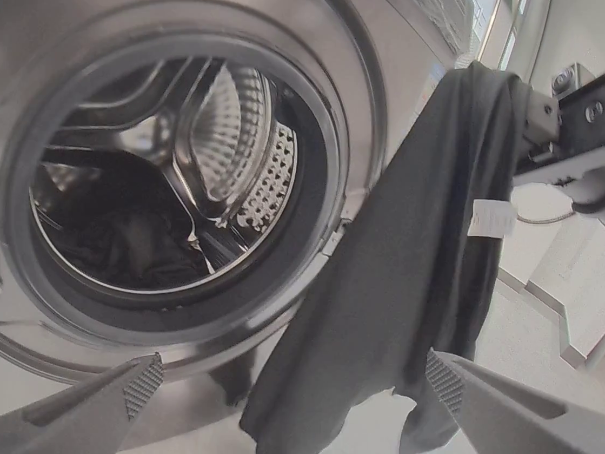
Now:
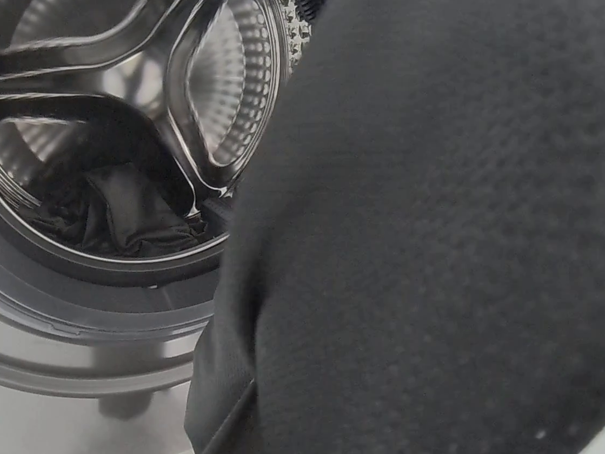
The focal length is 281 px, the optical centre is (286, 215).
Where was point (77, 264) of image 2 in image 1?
[115, 297]
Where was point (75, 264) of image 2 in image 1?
[113, 297]
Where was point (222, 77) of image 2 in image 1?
[220, 129]
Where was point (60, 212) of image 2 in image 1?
[86, 243]
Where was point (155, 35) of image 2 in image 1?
[164, 101]
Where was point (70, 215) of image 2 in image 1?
[94, 246]
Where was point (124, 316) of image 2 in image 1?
[149, 334]
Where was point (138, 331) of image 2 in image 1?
[158, 343]
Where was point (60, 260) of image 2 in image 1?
[104, 295]
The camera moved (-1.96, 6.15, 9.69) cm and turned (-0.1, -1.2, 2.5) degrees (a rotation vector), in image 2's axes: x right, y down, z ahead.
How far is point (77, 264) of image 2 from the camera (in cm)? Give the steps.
Same point in image 1: (115, 297)
Lens distortion: too large to triangulate
Estimated depth ≈ 18.6 cm
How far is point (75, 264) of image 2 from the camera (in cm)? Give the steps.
Same point in image 1: (113, 297)
Lens distortion: too large to triangulate
Estimated depth ≈ 18.5 cm
